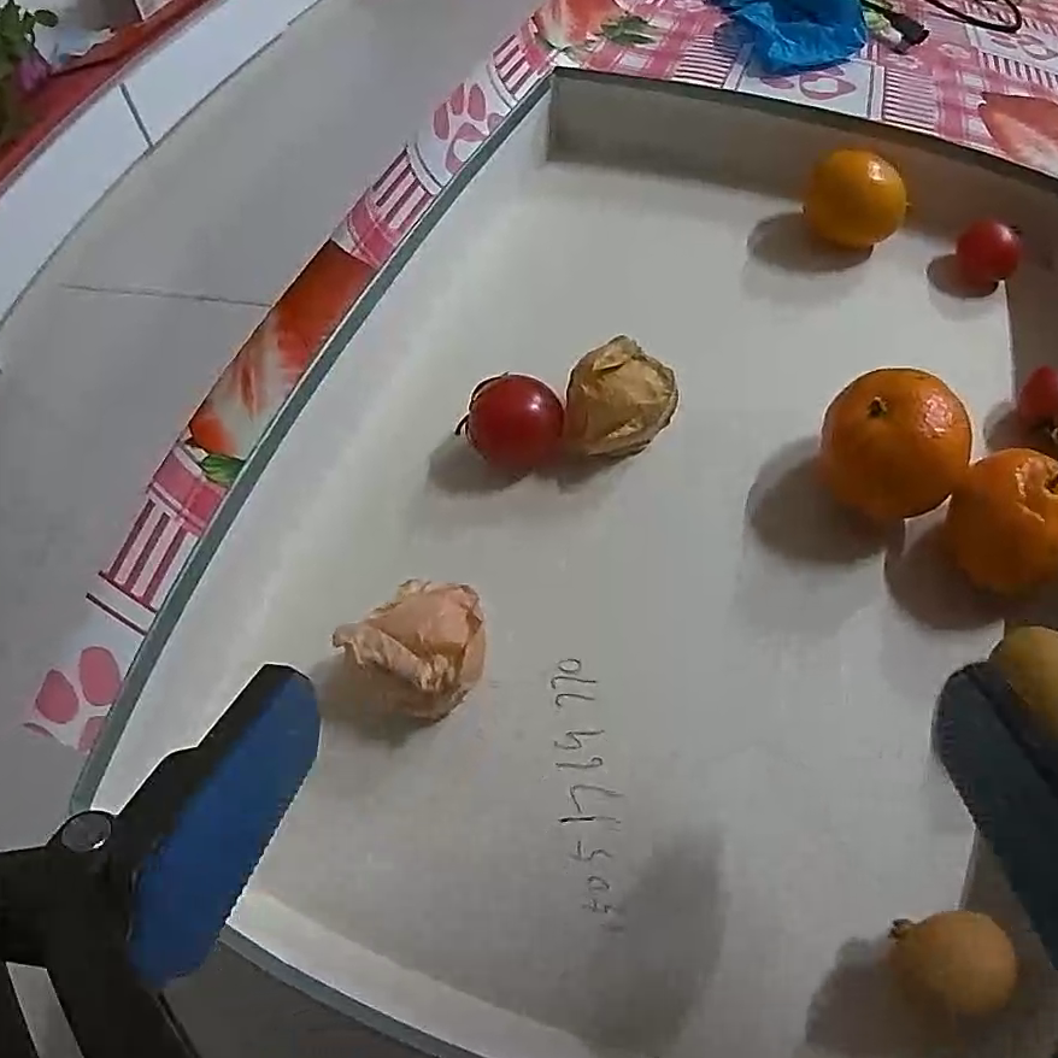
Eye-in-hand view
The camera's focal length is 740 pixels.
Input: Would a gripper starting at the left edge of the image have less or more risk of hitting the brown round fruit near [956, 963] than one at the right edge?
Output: less
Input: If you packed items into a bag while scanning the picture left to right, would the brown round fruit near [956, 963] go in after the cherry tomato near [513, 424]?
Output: yes
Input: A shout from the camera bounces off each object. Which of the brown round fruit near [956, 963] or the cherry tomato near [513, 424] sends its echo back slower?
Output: the cherry tomato
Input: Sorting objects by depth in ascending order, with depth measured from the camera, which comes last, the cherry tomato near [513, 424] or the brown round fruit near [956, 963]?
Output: the cherry tomato
